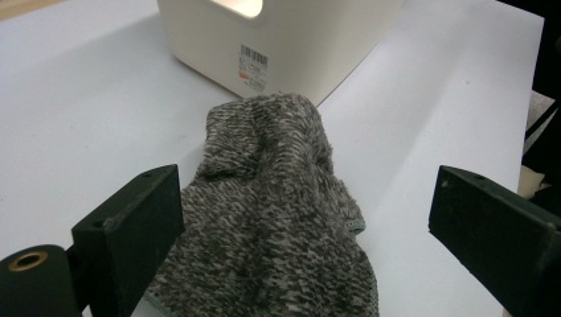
What depth would a depth sensor at the camera report for the spot at column 213, row 118?
[A] 13.3 inches
[B] 7.3 inches
=> B
From the viewpoint of this shot, is the spot at column 516, row 42 under 8 inches away?
[A] No
[B] Yes
=> A
Is distance camera to the spot at column 409, row 86 smaller than 5 inches?
[A] Yes
[B] No
=> B
How far from the camera would you say the spot at column 135, row 217 is?
[A] 0.6 inches
[B] 1.2 inches
[C] 2.7 inches
=> C
Estimate how far from the lens the spot at column 113, row 279 is.
[A] 2.4 inches
[B] 1.4 inches
=> A
